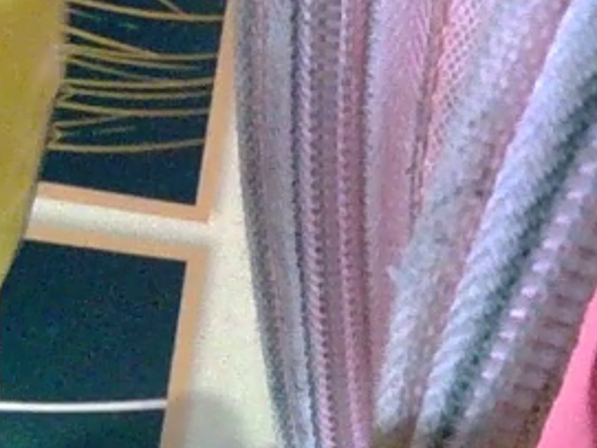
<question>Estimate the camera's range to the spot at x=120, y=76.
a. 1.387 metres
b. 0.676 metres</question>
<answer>b</answer>
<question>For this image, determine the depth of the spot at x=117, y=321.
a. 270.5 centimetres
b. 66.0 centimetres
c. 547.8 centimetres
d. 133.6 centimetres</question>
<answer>b</answer>
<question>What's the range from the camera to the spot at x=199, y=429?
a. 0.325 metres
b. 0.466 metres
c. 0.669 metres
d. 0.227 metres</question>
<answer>c</answer>
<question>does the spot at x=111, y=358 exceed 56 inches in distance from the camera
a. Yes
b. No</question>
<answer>b</answer>
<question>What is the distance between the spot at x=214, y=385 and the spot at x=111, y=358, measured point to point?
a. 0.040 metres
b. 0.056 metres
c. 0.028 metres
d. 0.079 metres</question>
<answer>d</answer>
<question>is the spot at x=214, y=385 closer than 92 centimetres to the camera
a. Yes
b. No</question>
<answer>a</answer>
